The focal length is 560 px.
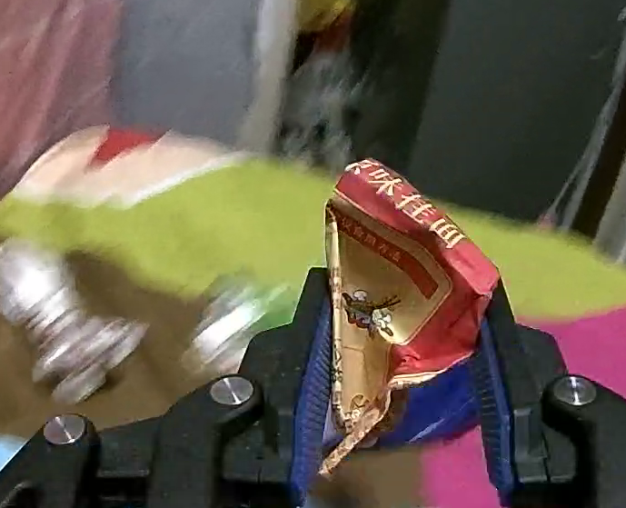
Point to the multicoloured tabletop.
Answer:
(478, 490)

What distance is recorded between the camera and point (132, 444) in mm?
81

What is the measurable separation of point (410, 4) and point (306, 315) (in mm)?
1403

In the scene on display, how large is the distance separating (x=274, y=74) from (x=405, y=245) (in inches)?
29.23

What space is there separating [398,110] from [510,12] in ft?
1.273

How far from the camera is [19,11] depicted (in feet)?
1.217

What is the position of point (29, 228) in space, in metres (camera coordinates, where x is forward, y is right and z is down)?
(0.335, -0.188, -0.008)

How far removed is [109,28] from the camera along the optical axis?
2.015 feet

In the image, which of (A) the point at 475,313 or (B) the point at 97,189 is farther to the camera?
(B) the point at 97,189

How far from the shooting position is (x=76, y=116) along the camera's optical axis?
56.6cm

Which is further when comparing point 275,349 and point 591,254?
point 591,254

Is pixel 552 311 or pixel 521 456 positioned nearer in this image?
pixel 521 456

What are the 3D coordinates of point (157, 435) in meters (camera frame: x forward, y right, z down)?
(0.079, -0.024, 0.028)

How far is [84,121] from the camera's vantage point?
596 millimetres

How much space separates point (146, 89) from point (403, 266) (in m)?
0.766

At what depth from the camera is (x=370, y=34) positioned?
1639 millimetres

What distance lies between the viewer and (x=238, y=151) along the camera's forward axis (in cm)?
85.8

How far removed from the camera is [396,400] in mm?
110
